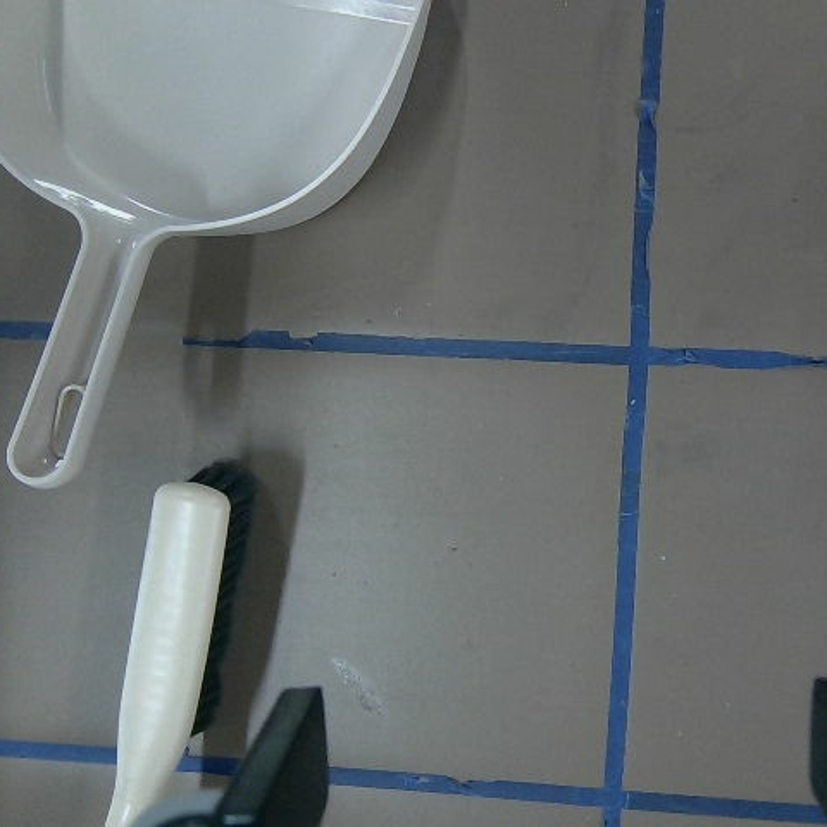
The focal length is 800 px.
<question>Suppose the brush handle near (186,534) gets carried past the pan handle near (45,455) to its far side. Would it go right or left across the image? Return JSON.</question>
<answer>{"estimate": "left"}</answer>
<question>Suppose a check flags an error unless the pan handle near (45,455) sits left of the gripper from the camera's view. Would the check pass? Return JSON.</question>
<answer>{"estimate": "yes"}</answer>
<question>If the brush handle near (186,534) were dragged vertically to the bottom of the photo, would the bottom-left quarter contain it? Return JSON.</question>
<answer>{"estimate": "yes"}</answer>
